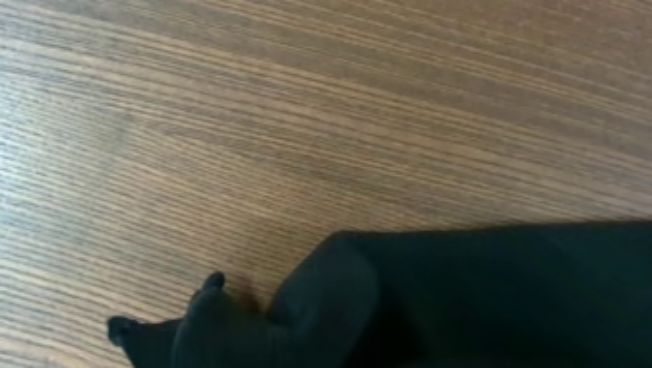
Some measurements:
Q: Estimate depth: the spot at pixel (536,155). Answer in a sentence.
A: As far as I can tell, the spot at pixel (536,155) is 25.9 cm from the camera.
Q: Tell me how far it is between the spot at pixel (536,155) and the spot at pixel (598,6). Answer in a sentence.
A: Taking depth into account, the spot at pixel (536,155) and the spot at pixel (598,6) are 6.7 cm apart.
Q: Can you tell how far the spot at pixel (411,47) is from the camera? Answer in a sentence.
A: Along the camera's viewing axis, the spot at pixel (411,47) is 25.3 cm out.
Q: Am I right that the spot at pixel (130,22) is closer to the camera than the spot at pixel (598,6), or not?
A: Yes
Q: how far between the spot at pixel (130,22) and the spot at pixel (238,157)
Answer in a sentence.
A: The 3D distance between the spot at pixel (130,22) and the spot at pixel (238,157) comes to 6.5 cm.
Q: camera to the spot at pixel (552,95) distance pls
Answer in a sentence.
A: In camera coordinates, the spot at pixel (552,95) has a depth of 26.3 cm.
Q: how far between the spot at pixel (494,206) and the spot at pixel (411,47)
Answer in a sentence.
A: The spot at pixel (494,206) and the spot at pixel (411,47) are 7.0 cm apart.
